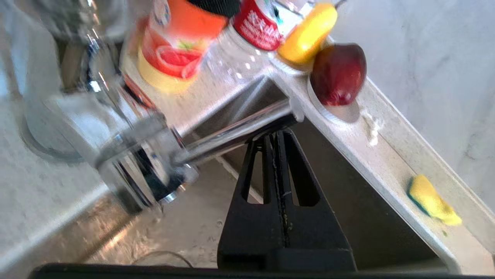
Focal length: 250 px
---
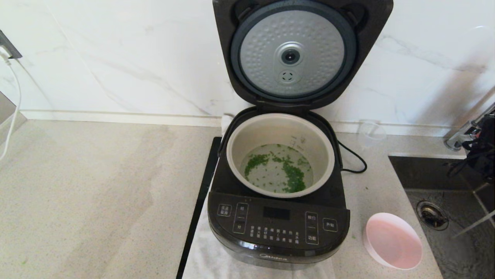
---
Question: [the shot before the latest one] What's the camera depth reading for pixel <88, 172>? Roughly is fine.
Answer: 8 inches

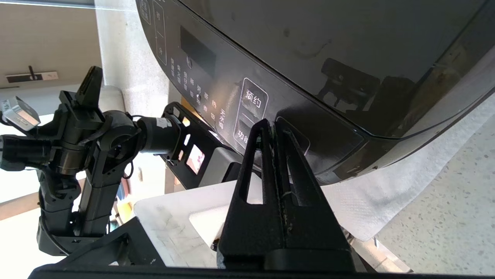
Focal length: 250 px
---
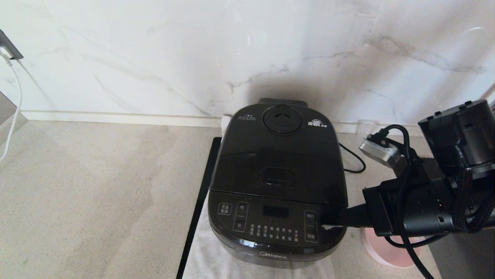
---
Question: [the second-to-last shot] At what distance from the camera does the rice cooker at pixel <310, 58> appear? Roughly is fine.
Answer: 4 inches

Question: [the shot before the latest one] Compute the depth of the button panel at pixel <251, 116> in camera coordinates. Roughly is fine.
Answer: 6 inches

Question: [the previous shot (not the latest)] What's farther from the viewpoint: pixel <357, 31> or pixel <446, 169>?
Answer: pixel <446, 169>

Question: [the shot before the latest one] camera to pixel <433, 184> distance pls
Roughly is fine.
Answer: 10 inches

